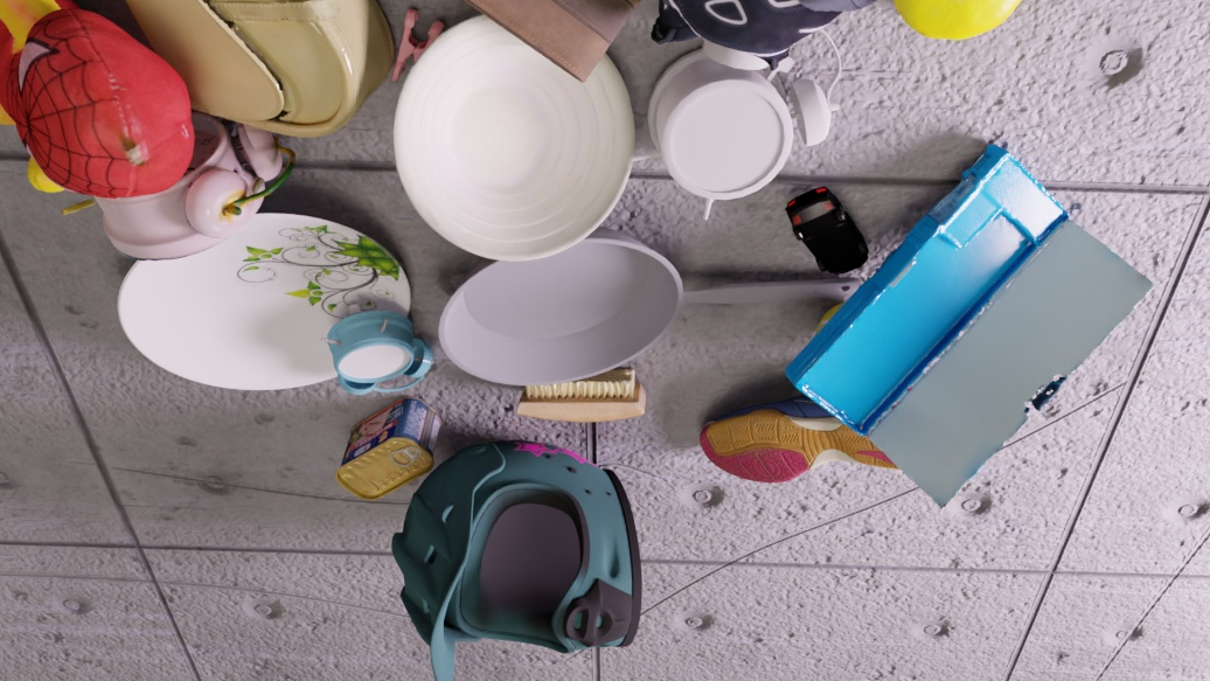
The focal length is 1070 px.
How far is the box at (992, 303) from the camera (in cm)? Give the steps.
Edge pixels: (1066, 210), (860, 434)
True size across the line of sight ≈ 24.4 cm
Size in pixels = √((1066 - 860)² + (434 - 210)²) = 304 px
Depth = focal length × true size / size in pixels = 1070 × 24.4 / 304 = 85.9 cm
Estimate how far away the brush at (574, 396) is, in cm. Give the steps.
Edge pixels: (516, 414), (644, 388)
True size across the line of sight ≈ 11.9 cm
Size in pixels = √((644 - 516)² + (414 - 388)²) = 131 px
Depth = focal length × true size / size in pixels = 1070 × 11.9 / 131 = 97.2 cm
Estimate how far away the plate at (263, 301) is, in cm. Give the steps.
Edge pixels: (144, 356), (393, 258)
True size across the line of sight ≈ 22.6 cm
Size in pixels = √((393 - 144)² + (356 - 258)²) = 268 px
Depth = focal length × true size / size in pixels = 1070 × 22.6 / 268 = 90.2 cm
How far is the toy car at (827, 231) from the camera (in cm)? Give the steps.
Edge pixels: (802, 193), (852, 270)
True size across the line of sight ≈ 7.4 cm
Size in pixels = √((852 - 802)² + (270 - 193)²) = 92 px
Depth = focal length × true size / size in pixels = 1070 × 7.4 / 92 = 86.1 cm
